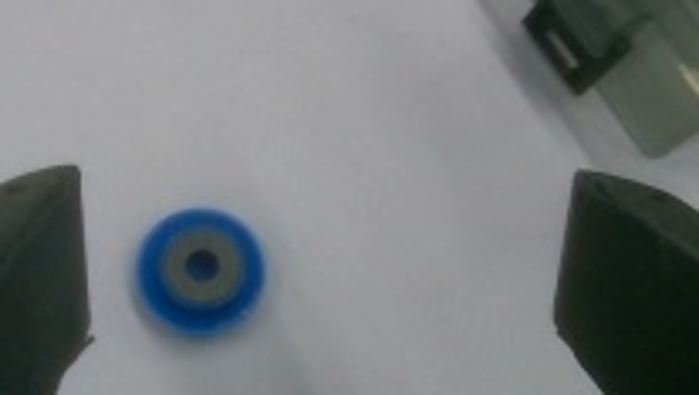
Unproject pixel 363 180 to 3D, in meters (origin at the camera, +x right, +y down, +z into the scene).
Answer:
(0.003, -0.004, 0.190)

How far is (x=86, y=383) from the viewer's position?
15.6 centimetres

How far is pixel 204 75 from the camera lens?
190 mm

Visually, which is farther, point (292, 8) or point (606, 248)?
point (292, 8)

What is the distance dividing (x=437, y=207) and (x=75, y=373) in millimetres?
96

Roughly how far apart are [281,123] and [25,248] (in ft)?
0.394

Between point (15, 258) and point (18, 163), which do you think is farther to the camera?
point (18, 163)

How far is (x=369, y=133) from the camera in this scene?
7.69 inches

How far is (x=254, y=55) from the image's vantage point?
0.642 ft

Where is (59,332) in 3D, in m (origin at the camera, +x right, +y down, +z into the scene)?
(-0.035, 0.016, 0.084)

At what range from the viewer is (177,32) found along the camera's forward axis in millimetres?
193

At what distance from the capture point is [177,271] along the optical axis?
0.161 metres

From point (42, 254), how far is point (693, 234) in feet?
0.233

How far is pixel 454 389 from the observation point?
0.577ft

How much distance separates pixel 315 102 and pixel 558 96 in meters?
0.070

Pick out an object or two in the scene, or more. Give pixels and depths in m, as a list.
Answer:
- blue disc (200, 271): 0.166 m

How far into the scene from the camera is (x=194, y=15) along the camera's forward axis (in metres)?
0.196
